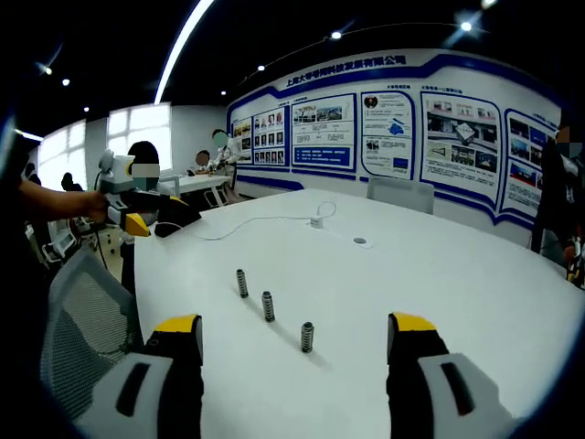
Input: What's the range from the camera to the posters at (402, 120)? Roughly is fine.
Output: Roughly 1.6 meters
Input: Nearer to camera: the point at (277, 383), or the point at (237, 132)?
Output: The point at (277, 383)
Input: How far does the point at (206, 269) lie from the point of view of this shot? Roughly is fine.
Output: Roughly 0.4 meters
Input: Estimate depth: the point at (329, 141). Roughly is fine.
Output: Roughly 2.4 meters
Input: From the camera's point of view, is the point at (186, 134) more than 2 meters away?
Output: Yep
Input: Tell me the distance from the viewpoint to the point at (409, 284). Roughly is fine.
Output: Roughly 0.4 meters
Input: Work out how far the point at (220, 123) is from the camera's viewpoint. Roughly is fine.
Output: Roughly 4.2 meters
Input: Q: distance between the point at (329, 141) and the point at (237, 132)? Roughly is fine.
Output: Roughly 2.6 meters
